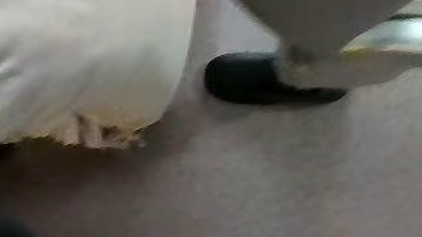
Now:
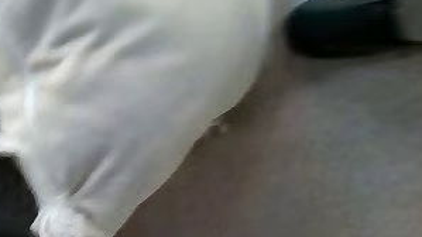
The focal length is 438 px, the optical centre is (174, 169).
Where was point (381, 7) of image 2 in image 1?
[282, 66]
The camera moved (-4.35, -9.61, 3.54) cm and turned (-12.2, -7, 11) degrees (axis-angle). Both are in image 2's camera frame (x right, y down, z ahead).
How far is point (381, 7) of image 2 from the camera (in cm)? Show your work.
Match in image 1: (282, 66)
Lens distortion: too large to triangulate
Depth ≈ 40.9 cm
